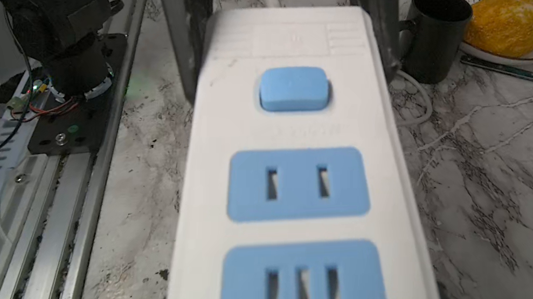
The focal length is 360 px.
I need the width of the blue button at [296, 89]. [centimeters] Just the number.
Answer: 1.5
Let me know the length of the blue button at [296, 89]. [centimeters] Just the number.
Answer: 2.1
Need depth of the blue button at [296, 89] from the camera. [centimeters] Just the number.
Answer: 11.2
